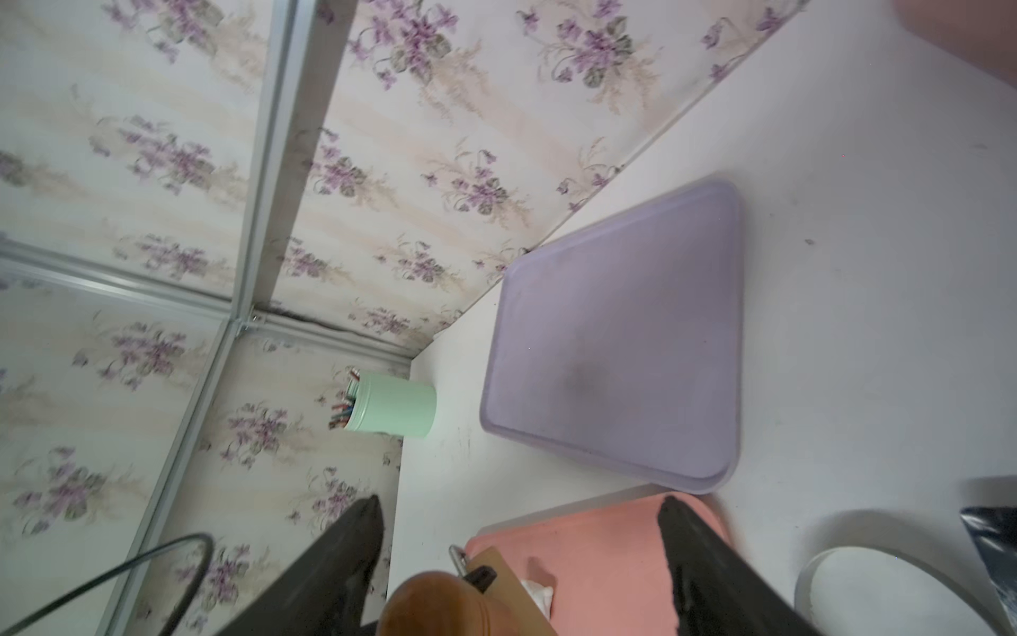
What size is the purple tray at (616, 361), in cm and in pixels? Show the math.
Physical size ≈ 27.4 cm
Edge pixels: (608, 466), (614, 215)
Size in pixels = √((614 - 608)² + (466 - 215)²) = 251 px
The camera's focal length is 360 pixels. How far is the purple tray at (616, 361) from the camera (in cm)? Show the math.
Depth = focal length × physical size / size in pixels = 360 × 27.4 / 251 = 39.3 cm
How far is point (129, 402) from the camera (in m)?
0.62
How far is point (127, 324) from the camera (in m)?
0.66
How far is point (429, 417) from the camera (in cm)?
71.8
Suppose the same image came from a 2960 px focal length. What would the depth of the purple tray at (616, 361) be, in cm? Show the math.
Depth = focal length × physical size / size in pixels = 2960 × 27.4 / 251 = 323.1 cm
